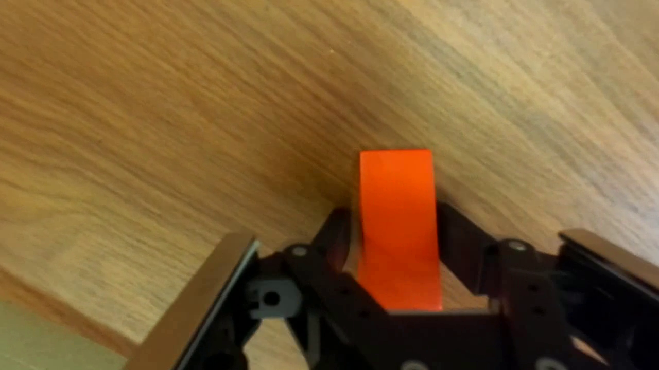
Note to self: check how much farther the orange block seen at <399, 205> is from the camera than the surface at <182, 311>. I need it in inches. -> 2.2
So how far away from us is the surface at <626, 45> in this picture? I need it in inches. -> 5.9
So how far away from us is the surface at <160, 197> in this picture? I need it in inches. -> 6.2
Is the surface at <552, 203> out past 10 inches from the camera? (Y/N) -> N
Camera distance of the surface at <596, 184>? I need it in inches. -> 6.5
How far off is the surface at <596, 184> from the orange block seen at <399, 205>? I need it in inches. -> 3.6
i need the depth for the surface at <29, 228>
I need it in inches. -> 6.2
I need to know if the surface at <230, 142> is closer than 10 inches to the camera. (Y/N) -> Y
